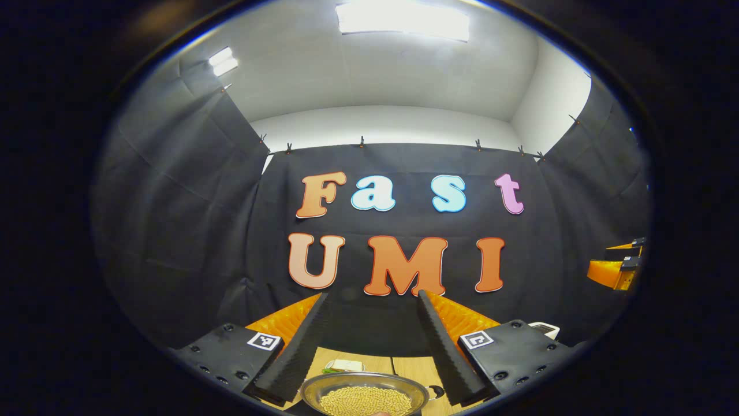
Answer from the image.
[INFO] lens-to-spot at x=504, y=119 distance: 203.2 cm
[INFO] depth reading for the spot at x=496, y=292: 55.8 cm
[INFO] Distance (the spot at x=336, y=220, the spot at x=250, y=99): 301.5 cm
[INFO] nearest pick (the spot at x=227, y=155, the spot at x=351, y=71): the spot at x=227, y=155
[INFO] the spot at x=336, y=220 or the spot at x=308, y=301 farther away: the spot at x=336, y=220
